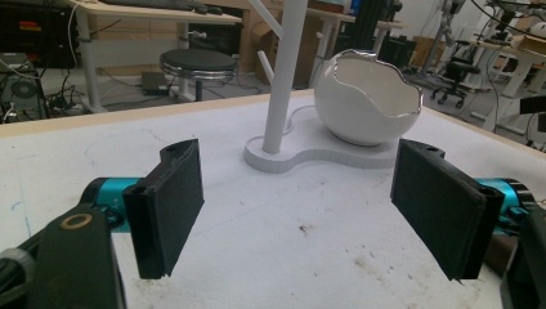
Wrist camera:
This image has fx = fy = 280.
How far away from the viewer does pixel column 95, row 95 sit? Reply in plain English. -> The distance between the lens and pixel column 95, row 95 is 157.1 cm.
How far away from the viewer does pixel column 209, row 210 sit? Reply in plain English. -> The distance between the lens and pixel column 209, row 210 is 23.5 cm.
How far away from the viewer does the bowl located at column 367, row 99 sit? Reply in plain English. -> The distance between the lens and the bowl located at column 367, row 99 is 30.3 cm.
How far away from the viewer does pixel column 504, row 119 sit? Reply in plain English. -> The distance between the lens and pixel column 504, row 119 is 259.6 cm.
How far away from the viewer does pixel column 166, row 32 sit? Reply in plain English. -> The distance between the lens and pixel column 166, row 32 is 202.3 cm.
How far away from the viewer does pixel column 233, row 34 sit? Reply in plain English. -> The distance between the lens and pixel column 233, row 34 is 279.2 cm.
